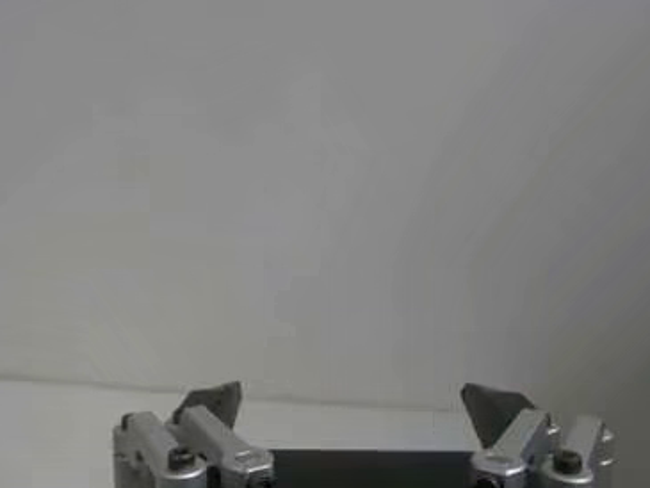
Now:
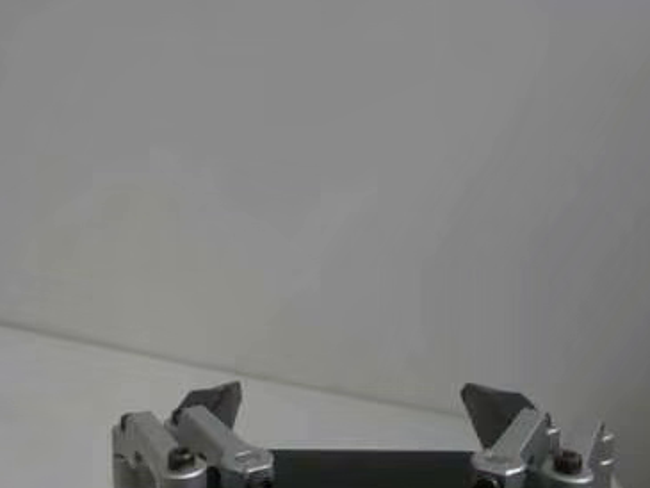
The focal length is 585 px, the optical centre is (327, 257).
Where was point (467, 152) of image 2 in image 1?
[384, 167]
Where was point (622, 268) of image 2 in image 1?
[538, 261]
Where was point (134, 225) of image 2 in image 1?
[71, 266]
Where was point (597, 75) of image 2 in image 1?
[498, 84]
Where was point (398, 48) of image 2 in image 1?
[306, 74]
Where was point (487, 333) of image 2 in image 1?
[420, 334]
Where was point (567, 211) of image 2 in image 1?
[482, 213]
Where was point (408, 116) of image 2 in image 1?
[324, 138]
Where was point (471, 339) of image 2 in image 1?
[406, 340]
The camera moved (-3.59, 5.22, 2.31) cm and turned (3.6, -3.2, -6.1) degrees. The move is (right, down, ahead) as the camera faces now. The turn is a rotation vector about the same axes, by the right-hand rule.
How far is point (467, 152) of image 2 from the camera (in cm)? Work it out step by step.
Match in image 1: (384, 167)
Lens distortion: small
With the camera's turn undone = (384, 167) rotated by (-3.6, 3.2, 6.1) degrees = (424, 212)
Parallax in y = 212 - 152 = 60 px
Pixels from centre = 212 - 257 = -45 px
Depth = (focal length * move down - pixels from centre * move ahead) / parallax = (585 * 5.22 - (-45) * 2.31) / 60 = (3053.7 - (-103.95)) / 60 = 3157.65 / 60 = 52.6 cm
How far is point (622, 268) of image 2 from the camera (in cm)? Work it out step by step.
Match in image 1: (538, 261)
Lens distortion: small
With the camera's turn undone = (538, 261) rotated by (-3.6, 3.2, 6.1) degrees = (573, 323)
Parallax in y = 323 - 268 = 55 px
Pixels from centre = 323 - 257 = 66 px
Depth = (focal length * move down - pixels from centre * move ahead) / parallax = (585 * 5.22 - 66 * 2.31) / 55 = (3053.7 - 152.46) / 55 = 2901.24 / 55 = 52.7 cm
